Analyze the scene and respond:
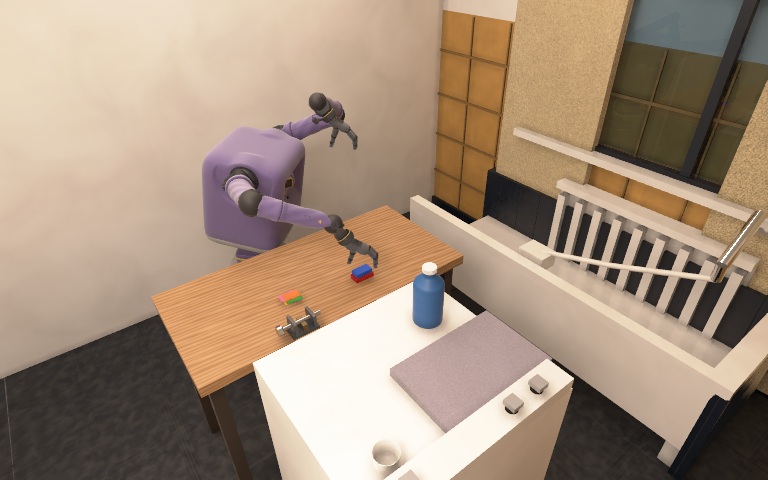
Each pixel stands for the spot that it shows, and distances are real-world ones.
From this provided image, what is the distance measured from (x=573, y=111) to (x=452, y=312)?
5.036 ft

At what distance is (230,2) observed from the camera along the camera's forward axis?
91.62 inches

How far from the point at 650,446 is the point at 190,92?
9.015 ft

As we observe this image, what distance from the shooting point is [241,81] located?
2532 millimetres

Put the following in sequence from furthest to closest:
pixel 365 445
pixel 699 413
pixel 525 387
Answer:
pixel 699 413, pixel 525 387, pixel 365 445

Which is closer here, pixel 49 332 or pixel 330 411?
pixel 330 411

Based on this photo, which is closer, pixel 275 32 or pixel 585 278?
pixel 275 32

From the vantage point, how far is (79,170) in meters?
2.257

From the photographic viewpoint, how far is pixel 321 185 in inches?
124.45

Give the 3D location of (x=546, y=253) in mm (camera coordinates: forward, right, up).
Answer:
(2283, 786, -65)

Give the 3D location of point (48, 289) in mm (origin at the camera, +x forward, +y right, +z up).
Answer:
(2412, -1714, -253)

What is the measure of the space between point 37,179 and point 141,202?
0.458 metres

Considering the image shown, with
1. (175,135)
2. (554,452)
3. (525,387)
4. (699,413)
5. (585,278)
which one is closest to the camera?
(525,387)

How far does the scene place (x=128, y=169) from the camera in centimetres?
238.7

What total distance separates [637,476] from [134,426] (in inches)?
88.64

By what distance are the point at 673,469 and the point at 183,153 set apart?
273.3 centimetres

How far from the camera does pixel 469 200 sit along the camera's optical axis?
356.7 centimetres

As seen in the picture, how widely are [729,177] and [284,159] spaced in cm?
191.7

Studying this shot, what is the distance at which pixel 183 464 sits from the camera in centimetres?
205.9

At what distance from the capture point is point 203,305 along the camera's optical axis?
1718 mm

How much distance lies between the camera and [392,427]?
123.6 cm

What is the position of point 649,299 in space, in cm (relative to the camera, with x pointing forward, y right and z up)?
(252.5, 142.0, -31.8)

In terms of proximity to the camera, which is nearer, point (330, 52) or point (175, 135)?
point (175, 135)
